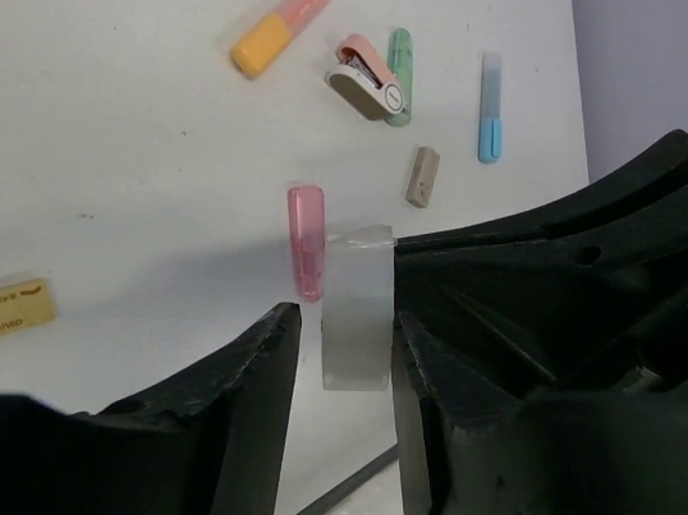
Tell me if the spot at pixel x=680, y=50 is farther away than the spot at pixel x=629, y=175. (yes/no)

yes

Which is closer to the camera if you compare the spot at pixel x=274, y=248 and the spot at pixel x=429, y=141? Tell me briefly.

Looks like the spot at pixel x=274, y=248.

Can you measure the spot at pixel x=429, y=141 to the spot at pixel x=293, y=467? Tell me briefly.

~12.1 inches

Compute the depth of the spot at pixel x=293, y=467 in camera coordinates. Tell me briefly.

Roughly 14.5 inches from the viewpoint.

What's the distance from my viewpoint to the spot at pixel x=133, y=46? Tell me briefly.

Roughly 11.5 inches from the viewpoint.

